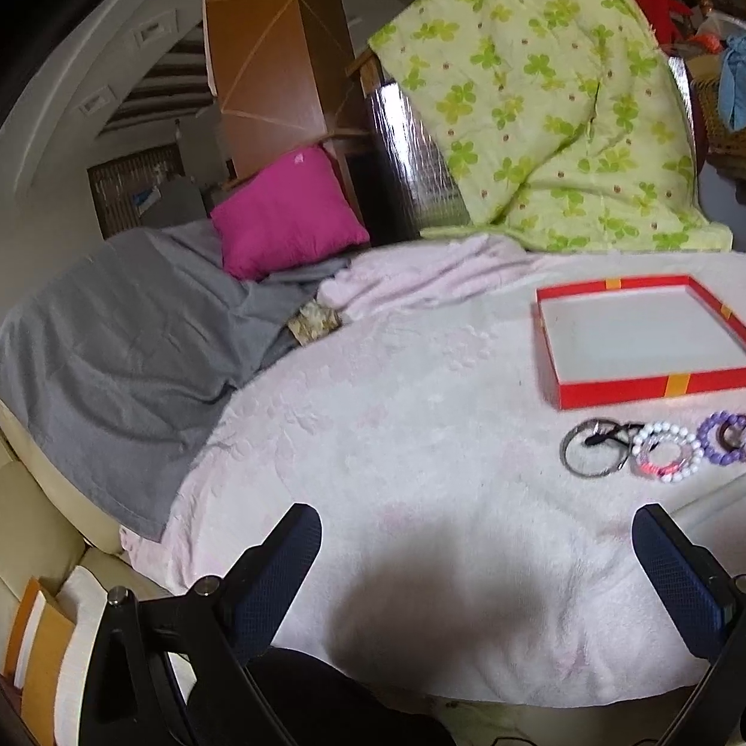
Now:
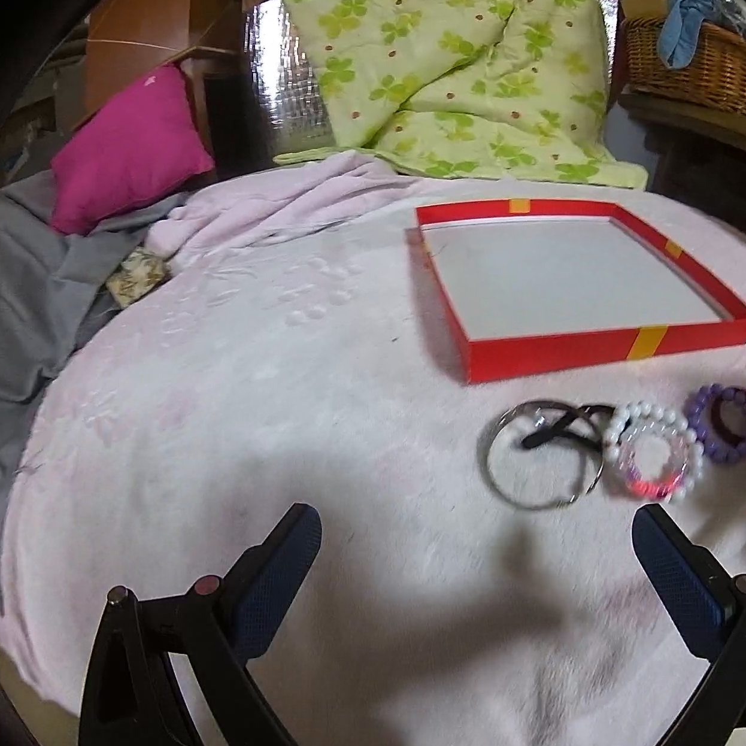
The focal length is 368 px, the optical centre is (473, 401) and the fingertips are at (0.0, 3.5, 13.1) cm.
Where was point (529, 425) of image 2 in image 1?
[591, 432]
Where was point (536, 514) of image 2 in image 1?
[589, 479]
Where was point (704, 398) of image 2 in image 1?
[713, 421]
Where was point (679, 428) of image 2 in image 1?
[688, 439]
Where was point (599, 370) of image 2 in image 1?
[644, 402]
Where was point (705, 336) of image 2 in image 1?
[732, 378]
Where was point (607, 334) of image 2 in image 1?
[652, 379]
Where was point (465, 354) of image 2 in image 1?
[558, 391]
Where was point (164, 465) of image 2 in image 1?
[364, 446]
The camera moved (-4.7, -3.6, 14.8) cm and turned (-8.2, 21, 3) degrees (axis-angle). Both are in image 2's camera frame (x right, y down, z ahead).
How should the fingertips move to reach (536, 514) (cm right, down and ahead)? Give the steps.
In image 1: (589, 479)
Lens distortion: small
Without the rotation = (589, 479) rotated by (8.2, -21, -3) degrees = (452, 420)
Parallax in y = 420 - 514 = -94 px
Pixels from centre = 420 - 401 = 19 px
Depth = (focal length * move down - pixels from centre * move ahead) / parallax = (368 * (-3.6) - 19 * 14.8) / (-94) = (-1324.8 - 281.2) / (-94) = -1606 / (-94) = 17.1 cm
Right of the camera: about 3.0 cm
Down from the camera: about 5.4 cm
From the fingertips = (right, down, depth) - fingertips = (3.0, 5.4, 17.1) - (0.0, 3.5, 13.1) = (3.0, 1.9, 4.0) cm
Would closing now pinch that exact spot? no
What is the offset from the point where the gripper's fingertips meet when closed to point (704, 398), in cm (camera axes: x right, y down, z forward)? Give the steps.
In image 1: (713, 421)
Lens distortion: too large to triangulate
Depth: about 21.3 cm
Right of the camera: about 15.5 cm
Down from the camera: about -0.2 cm
From the fingertips = (right, down, depth) - fingertips = (15.5, -0.2, 21.3) - (0.0, 3.5, 13.1) = (15.5, -3.7, 8.2) cm
Would closing now pinch that exact spot? no
